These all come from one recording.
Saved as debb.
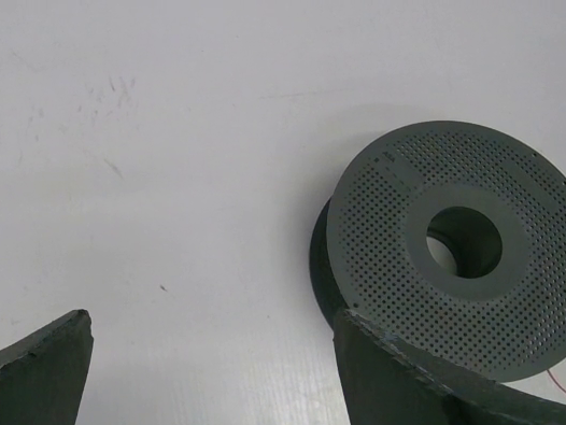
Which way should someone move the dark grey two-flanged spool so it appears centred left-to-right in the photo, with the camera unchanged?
Left
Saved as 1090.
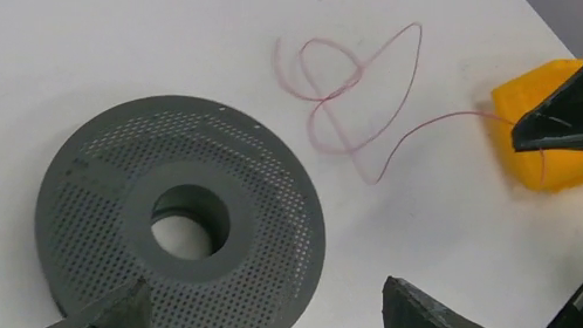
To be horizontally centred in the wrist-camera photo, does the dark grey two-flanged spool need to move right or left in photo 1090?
Right
